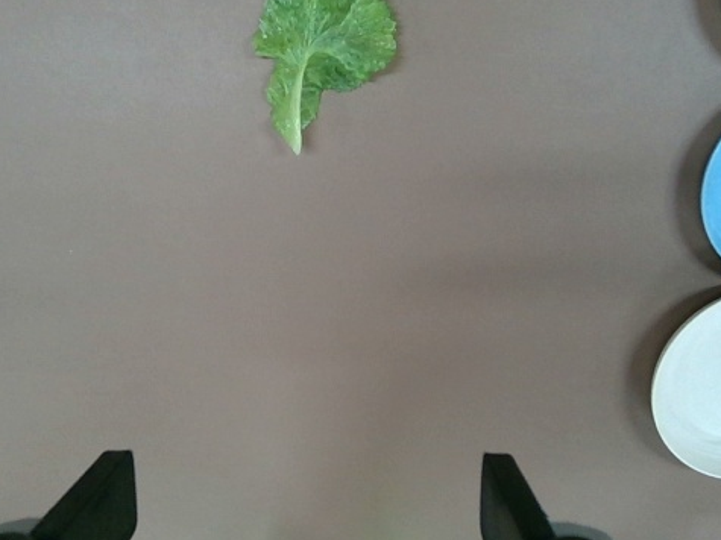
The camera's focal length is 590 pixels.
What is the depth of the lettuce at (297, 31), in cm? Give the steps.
True size ≈ 11.4 cm
Edges: (266, 0), (354, 88)
Size in pixels = √((354 − 266)² + (88 − 0)²) = 124 px
Distance from the camera = focal length × true size ÷ size in pixels = 590 × 11.4 ÷ 124 = 54.2 cm
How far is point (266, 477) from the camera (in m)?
0.679
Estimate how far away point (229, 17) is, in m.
0.551
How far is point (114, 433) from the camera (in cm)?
66.9
